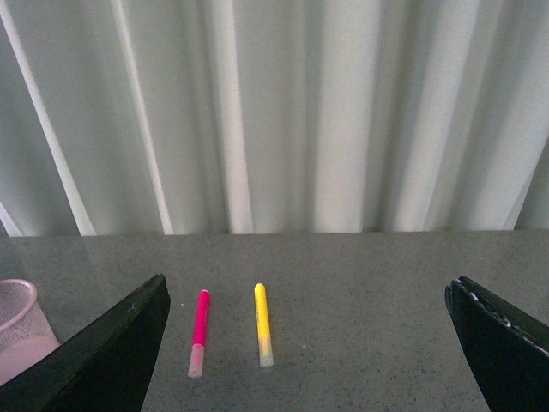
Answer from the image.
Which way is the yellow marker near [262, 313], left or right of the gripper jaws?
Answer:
Left.
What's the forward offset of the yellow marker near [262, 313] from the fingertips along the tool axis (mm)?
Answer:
Still 254 millimeters.
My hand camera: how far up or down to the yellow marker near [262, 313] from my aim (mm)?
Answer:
It's 283 millimeters down.
